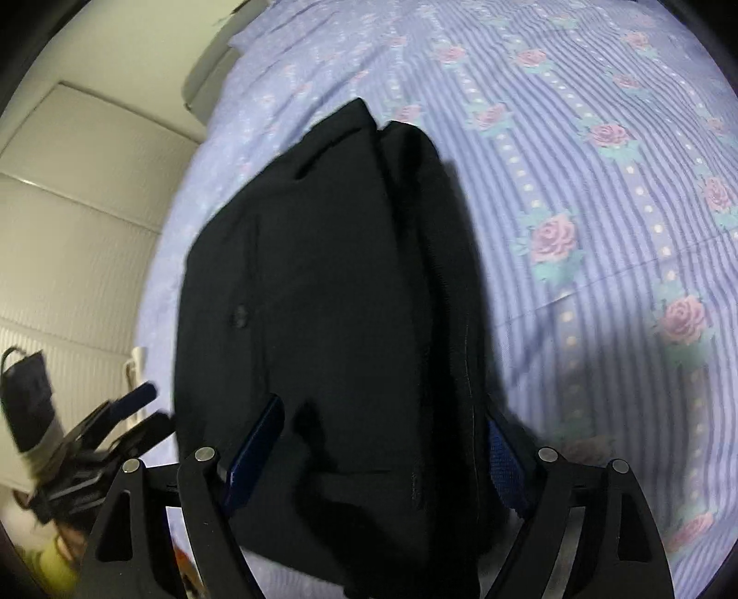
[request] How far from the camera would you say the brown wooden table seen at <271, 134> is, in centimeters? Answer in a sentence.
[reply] I can't spot any brown wooden table.
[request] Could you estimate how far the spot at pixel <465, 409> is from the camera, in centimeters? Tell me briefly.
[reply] Roughly 9.4 centimetres from the viewpoint.
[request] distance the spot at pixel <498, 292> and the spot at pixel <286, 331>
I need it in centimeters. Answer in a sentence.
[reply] It's about 10.4 centimetres.
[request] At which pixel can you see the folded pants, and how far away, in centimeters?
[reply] <323, 300>, 13.1 centimetres
